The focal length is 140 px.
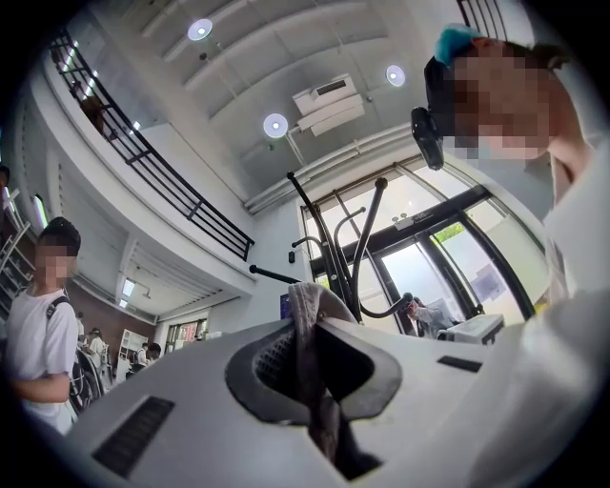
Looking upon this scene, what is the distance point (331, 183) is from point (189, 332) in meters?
5.266

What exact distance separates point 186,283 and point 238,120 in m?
4.017

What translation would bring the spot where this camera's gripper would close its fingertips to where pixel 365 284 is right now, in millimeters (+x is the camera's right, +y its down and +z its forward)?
(776, 481, 1703)

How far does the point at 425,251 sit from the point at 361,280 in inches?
38.68

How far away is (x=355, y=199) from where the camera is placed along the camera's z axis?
2.900 meters

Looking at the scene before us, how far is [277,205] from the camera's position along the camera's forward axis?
3.588 m

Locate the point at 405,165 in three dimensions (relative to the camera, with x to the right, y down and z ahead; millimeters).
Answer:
(2412, -1949, 2853)

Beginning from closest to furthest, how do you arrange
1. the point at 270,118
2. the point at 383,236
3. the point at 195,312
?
the point at 383,236 < the point at 270,118 < the point at 195,312

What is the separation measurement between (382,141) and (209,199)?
4.007 m

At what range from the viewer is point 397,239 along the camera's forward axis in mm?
1890

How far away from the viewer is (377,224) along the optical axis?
2.285 metres

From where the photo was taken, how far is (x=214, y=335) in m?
1.550

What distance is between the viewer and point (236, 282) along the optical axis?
204.5 cm

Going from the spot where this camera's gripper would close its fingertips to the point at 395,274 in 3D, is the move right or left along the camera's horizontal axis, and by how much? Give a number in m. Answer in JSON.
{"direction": "right", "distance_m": 1.152}

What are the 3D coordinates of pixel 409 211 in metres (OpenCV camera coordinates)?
(1.749, -0.577, 2.125)

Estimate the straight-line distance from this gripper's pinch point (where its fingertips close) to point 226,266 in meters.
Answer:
2.237

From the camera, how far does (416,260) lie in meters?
1.662

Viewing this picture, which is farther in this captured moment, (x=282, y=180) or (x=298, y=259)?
(x=282, y=180)

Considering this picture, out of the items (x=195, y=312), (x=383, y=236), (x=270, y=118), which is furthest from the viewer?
(x=195, y=312)

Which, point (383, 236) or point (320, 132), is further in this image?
point (320, 132)

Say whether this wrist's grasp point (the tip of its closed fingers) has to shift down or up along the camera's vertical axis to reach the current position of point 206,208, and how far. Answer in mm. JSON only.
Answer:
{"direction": "up", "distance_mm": 709}

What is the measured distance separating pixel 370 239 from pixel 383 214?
65.1cm

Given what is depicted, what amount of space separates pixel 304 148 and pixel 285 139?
54.2 centimetres

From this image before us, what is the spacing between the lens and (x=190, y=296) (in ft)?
8.553

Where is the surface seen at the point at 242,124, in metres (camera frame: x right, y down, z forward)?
(-1.665, -3.118, 2.886)

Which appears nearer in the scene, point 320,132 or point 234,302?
point 234,302

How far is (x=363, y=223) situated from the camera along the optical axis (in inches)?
94.90
